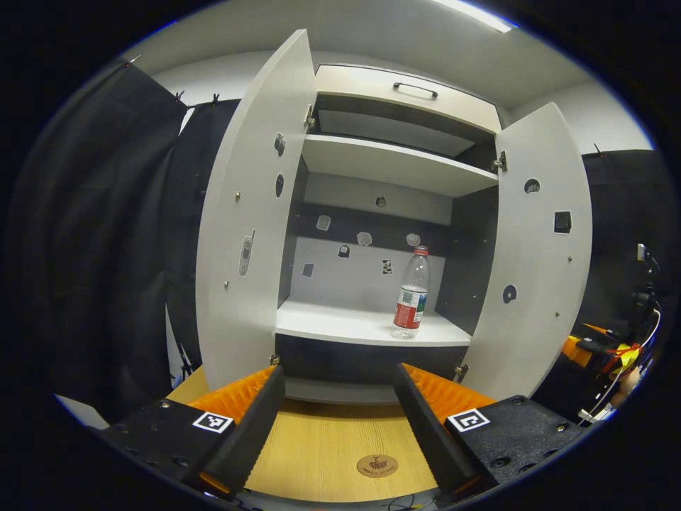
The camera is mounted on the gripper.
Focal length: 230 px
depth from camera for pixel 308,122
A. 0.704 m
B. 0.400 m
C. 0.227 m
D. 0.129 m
B. 0.400 m
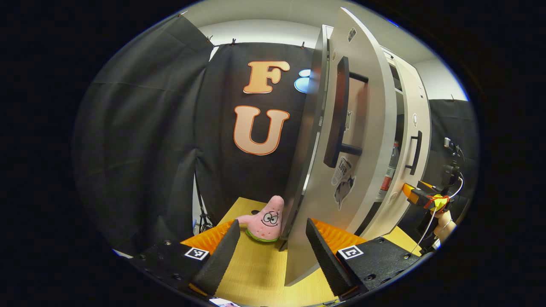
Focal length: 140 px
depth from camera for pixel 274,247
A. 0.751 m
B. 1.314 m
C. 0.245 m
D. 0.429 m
D. 0.429 m
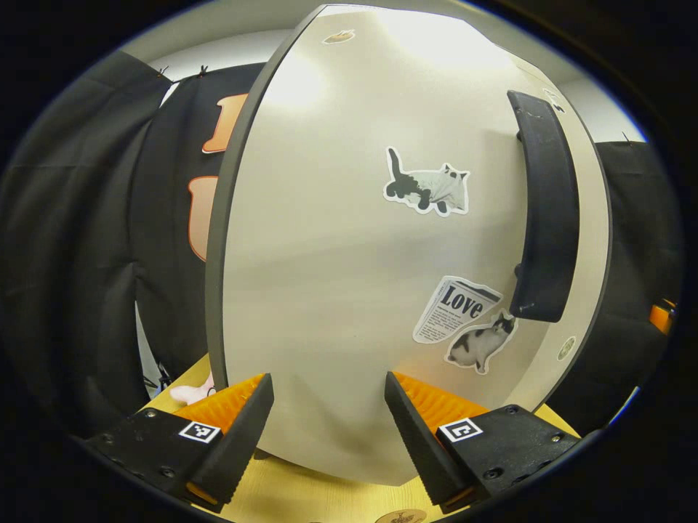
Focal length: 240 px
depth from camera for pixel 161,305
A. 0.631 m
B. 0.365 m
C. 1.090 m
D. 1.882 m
A. 0.631 m
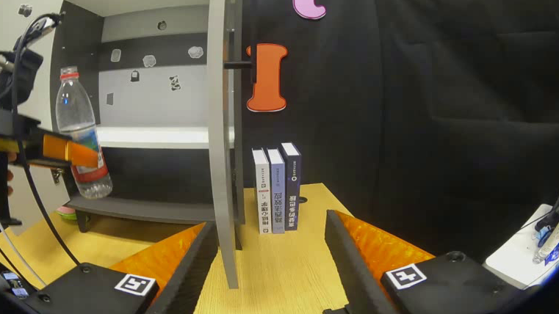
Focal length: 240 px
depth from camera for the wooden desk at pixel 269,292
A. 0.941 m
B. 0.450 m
B. 0.450 m
